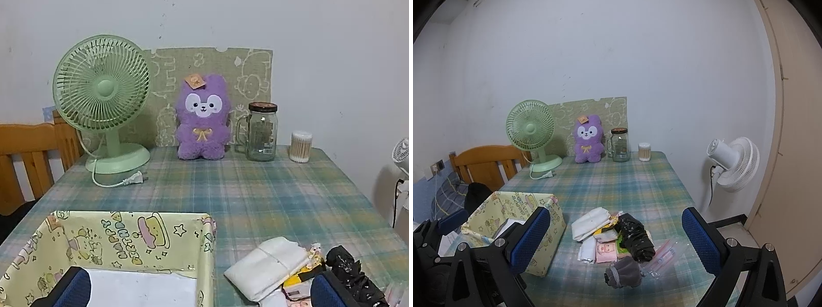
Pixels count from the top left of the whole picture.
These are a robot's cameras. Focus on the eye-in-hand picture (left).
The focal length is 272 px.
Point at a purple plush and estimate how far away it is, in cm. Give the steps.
Location: (202, 118)
Edge pixels: (177, 117), (228, 117)
Apparent span = 228 - 177 = 51 px
Real span: about 12.8 cm
Depth = focal length * real span / apparent span = 272 * 12.8 / 51 = 68.3 cm
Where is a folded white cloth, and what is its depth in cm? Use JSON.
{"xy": [269, 266], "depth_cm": 29.7}
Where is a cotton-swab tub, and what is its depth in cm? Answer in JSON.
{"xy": [301, 146], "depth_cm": 64.2}
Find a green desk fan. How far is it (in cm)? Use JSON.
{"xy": [103, 99], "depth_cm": 50.2}
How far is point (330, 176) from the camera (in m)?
0.585
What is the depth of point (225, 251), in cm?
38.1
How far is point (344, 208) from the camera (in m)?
0.467
